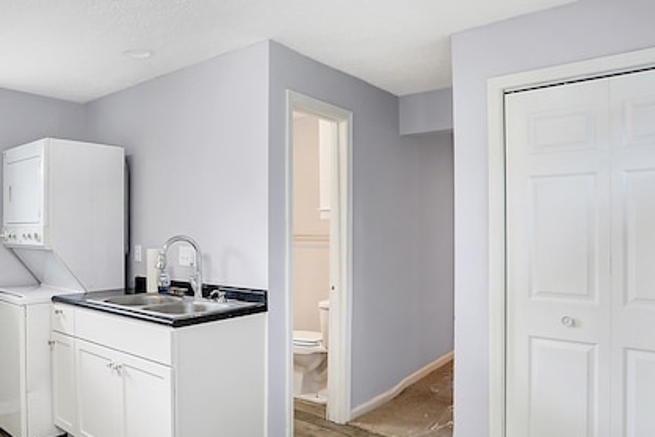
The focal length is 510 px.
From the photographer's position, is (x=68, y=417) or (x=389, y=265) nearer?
(x=68, y=417)

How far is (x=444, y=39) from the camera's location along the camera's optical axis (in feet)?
9.66

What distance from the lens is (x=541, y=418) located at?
2558 mm

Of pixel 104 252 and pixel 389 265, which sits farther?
pixel 389 265

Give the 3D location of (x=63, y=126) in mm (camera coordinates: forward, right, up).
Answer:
(3825, -2063, 724)

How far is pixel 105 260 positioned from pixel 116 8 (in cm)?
168

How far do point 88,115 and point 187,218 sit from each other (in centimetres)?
158

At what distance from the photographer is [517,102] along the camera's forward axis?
8.75ft

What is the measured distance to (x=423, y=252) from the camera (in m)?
4.52

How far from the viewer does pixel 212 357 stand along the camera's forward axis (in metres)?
2.40

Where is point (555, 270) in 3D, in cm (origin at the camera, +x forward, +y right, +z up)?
(256, 106, -25)

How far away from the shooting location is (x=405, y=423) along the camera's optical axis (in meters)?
3.49

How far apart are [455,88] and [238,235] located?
139 centimetres

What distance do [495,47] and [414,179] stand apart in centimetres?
173

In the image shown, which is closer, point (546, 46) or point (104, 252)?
point (546, 46)

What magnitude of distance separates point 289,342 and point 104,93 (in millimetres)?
2338

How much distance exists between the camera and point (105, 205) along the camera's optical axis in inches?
131

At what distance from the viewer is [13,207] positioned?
10.7ft

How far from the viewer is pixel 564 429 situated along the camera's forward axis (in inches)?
98.4

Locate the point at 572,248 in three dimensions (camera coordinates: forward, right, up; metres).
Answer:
(2.51, 1.11, -0.14)

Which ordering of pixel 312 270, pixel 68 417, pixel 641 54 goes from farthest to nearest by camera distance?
pixel 312 270
pixel 68 417
pixel 641 54

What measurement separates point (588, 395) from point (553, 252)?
0.66 metres

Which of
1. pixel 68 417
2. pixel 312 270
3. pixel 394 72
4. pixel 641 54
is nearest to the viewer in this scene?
pixel 641 54
